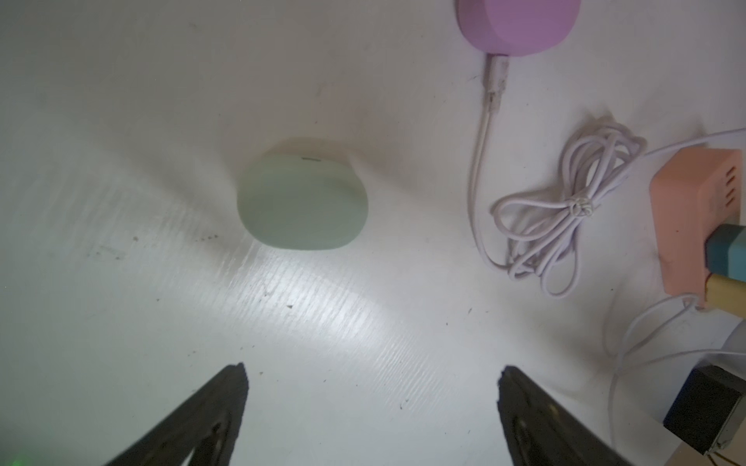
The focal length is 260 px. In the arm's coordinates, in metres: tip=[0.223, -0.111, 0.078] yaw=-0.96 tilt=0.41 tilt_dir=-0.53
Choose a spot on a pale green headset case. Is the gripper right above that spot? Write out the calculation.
Pale green headset case: pixel (301, 197)
Spot straight below the gripper: (329, 288)
Offset right in the picture ≈ -0.015 m
Offset up in the picture ≈ 0.057 m
Picture right, in the arm's axes = (cos(yaw), sin(yaw)) = (cos(-0.96), sin(-0.96)) = (0.574, -0.819)
Picture up, in the arm's axes = (-sin(yaw), cos(yaw)) = (0.819, 0.574)
Move = offset right × picture right + offset up × picture up = -0.015 × (0.574, -0.819) + 0.057 × (0.819, 0.574) = (0.038, 0.045) m
Target = tip + move = (0.223, -0.111) + (0.038, 0.045) = (0.261, -0.066) m
Distance to move = √(0.038² + 0.045²) = 0.059 m
Lined up (within 0.02 m)? 0.059 ≥ 0.02, so no
